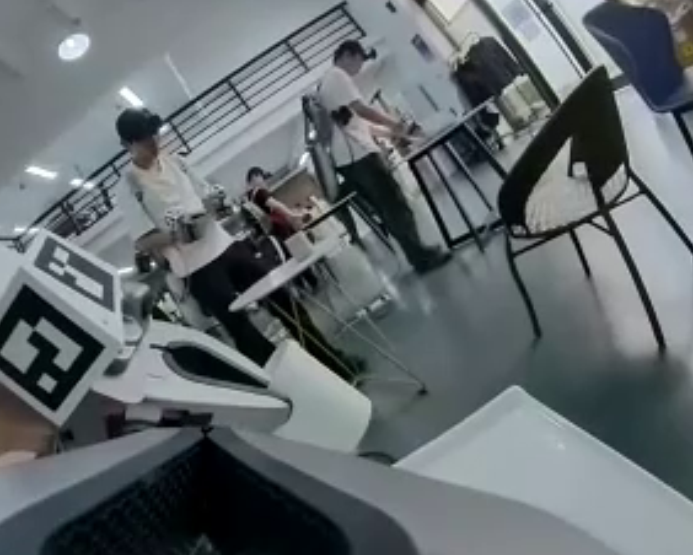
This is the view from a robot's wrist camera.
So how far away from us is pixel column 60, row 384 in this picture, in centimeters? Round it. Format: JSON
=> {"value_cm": 14}
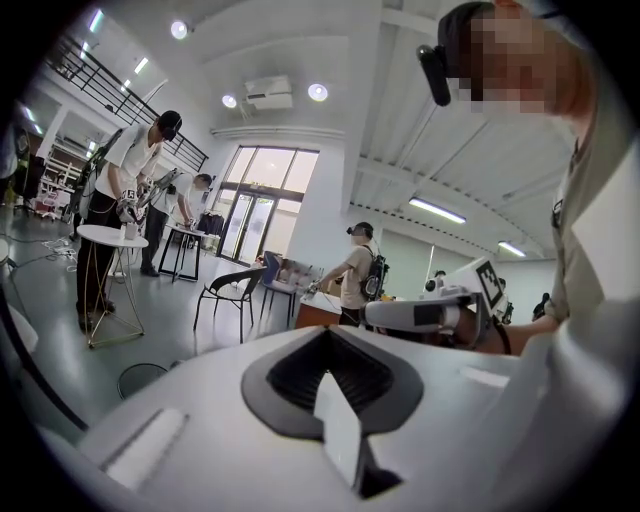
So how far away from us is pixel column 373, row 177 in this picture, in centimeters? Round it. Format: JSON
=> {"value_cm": 252}
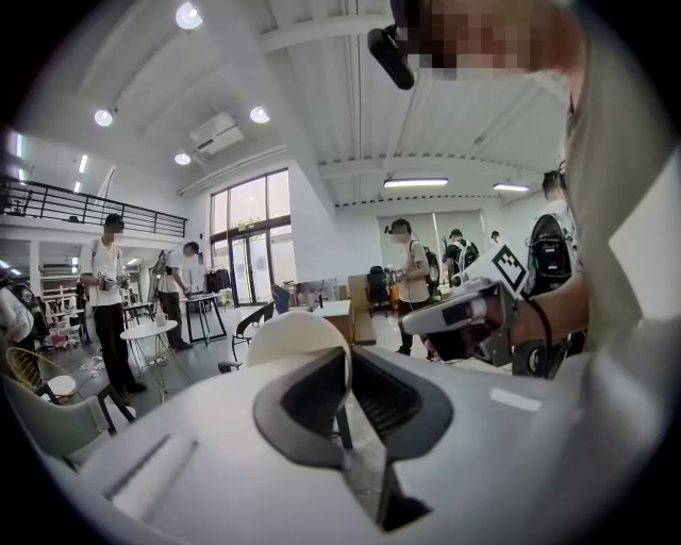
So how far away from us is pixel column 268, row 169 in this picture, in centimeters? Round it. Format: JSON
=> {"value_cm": 440}
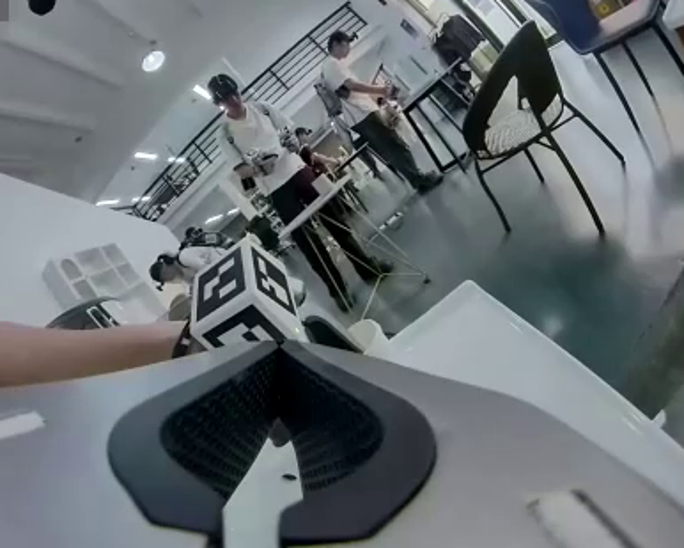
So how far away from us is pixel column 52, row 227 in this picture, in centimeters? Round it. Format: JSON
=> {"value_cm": 193}
